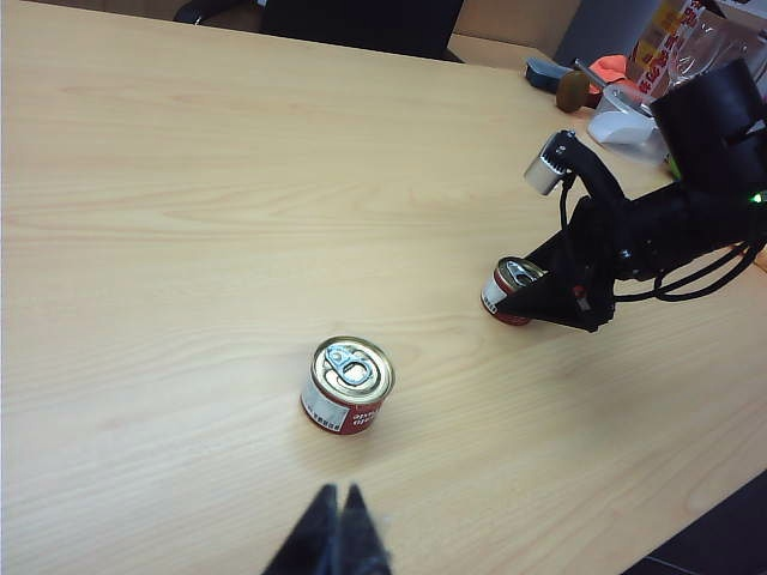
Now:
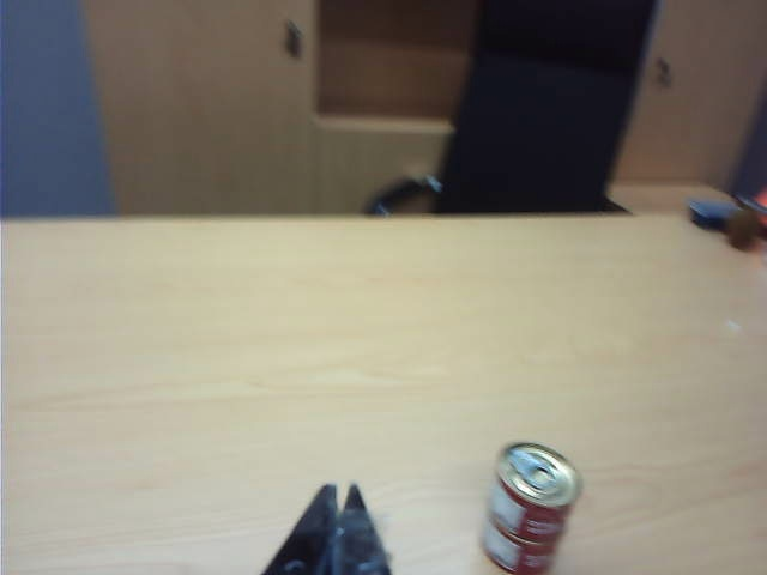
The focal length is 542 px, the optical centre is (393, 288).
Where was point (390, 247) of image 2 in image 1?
[203, 62]
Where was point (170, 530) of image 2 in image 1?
out of view
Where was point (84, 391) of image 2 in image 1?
out of view
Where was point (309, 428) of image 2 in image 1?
[92, 280]
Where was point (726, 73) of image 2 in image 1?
out of view
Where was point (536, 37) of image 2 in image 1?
out of view
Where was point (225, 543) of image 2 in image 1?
out of view
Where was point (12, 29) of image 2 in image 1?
out of view
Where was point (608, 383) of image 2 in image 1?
[439, 237]
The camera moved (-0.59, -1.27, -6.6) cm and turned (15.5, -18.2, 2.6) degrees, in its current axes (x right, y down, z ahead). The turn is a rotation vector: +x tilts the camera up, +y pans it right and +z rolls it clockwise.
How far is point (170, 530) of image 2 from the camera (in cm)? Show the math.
Match in image 1: out of view, so can't triangulate
Estimated depth ≈ 38.4 cm
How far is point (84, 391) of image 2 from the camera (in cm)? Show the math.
Match in image 1: out of view, so can't triangulate
Estimated depth ≈ 50.0 cm
